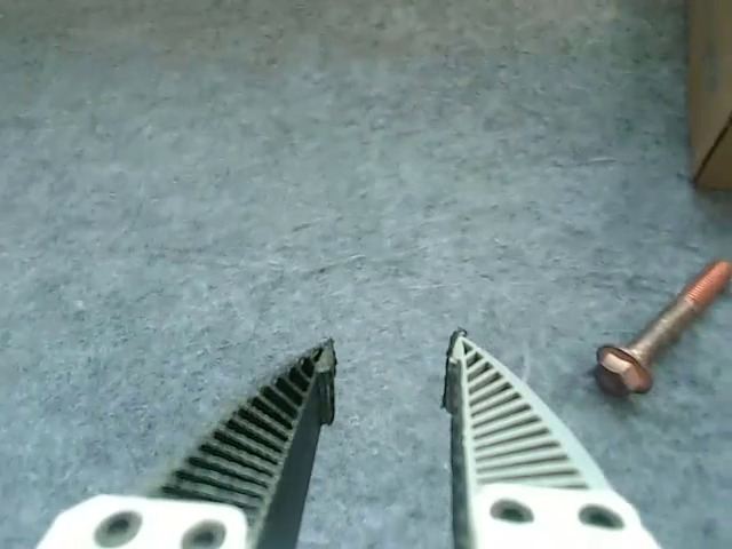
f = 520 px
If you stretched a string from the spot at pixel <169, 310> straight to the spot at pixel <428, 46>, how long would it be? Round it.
21 centimeters
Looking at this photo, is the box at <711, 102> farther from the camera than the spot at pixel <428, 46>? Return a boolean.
False
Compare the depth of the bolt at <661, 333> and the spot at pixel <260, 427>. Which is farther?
The bolt at <661, 333>
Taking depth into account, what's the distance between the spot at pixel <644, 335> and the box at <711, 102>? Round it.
12 centimeters
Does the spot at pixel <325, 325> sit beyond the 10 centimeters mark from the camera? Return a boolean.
True
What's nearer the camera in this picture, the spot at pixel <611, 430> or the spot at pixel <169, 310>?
The spot at pixel <611, 430>
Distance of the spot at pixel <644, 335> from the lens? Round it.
19 centimeters
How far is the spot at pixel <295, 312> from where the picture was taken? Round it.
23 centimeters
